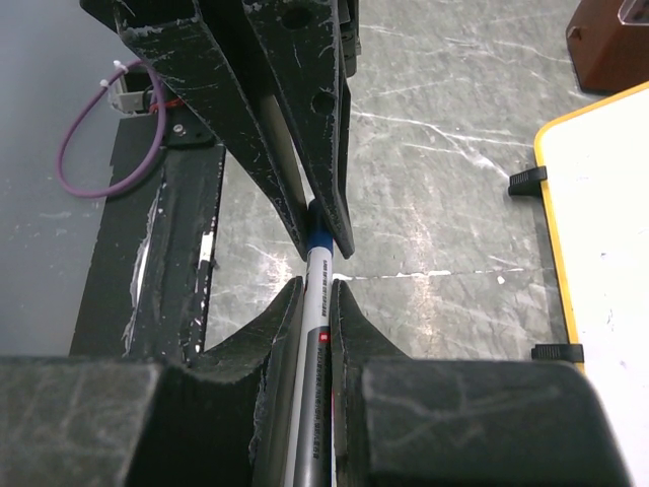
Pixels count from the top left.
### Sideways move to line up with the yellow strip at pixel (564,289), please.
Right by 184 mm.

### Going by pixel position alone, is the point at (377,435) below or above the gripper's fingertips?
Below.

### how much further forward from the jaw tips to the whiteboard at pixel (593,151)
~187 mm.

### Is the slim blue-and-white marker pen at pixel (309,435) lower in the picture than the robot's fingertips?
Yes.

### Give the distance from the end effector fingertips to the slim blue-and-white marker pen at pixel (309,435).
~59 mm.

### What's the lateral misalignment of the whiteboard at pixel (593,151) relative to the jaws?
Right by 220 mm.

